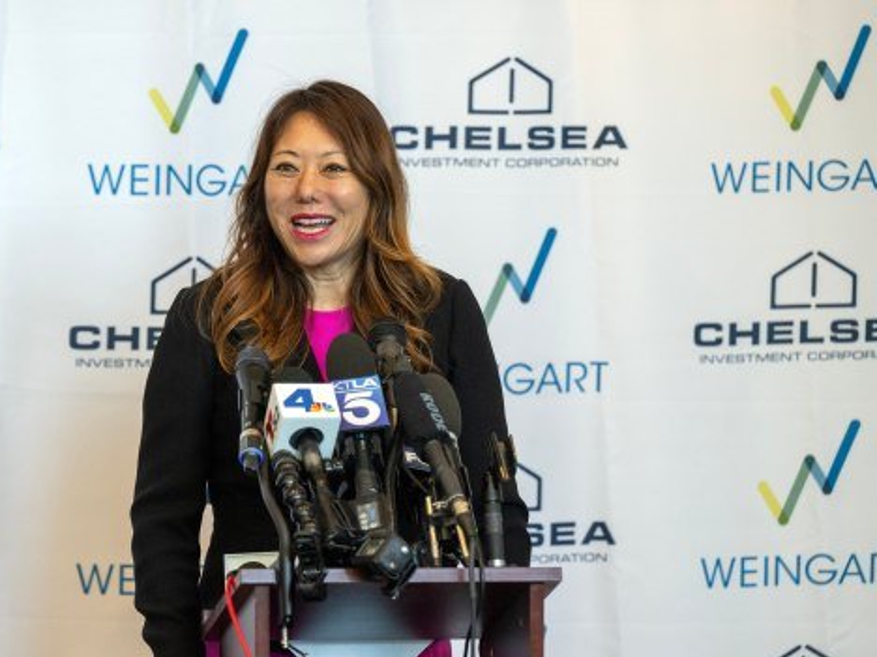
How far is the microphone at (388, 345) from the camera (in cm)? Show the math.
Opposite edges: (380, 321), (398, 375)
True size across the view ~ 5.8 cm
Size in the image = sqrt((398 - 380)**2 + (375 - 321)**2) = 57 px
Focal length ~ 2820 px
Distance = focal length * true size / size in the image = 2820 * 5.8 / 57 = 286.9 cm
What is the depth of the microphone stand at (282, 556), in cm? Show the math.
Opposite edges: (265, 462), (288, 646)
True size across the view ~ 17.7 cm
Size in the image = sqrt((288 - 265)**2 + (646 - 462)**2) = 185 px
Distance = focal length * true size / size in the image = 2820 * 17.7 / 185 = 269.8 cm
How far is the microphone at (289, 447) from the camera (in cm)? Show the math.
Opposite edges: (304, 370), (295, 588)
True size across the view ~ 21.0 cm
Size in the image = sqrt((304 - 295)**2 + (588 - 370)**2) = 218 px
Distance = focal length * true size / size in the image = 2820 * 21.0 / 218 = 271.7 cm
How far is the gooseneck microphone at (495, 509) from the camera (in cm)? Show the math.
Opposite edges: (506, 436), (492, 566)
True size across the view ~ 13.2 cm
Size in the image = sqrt((506 - 492)**2 + (566 - 436)**2) = 131 px
Distance = focal length * true size / size in the image = 2820 * 13.2 / 131 = 284.2 cm
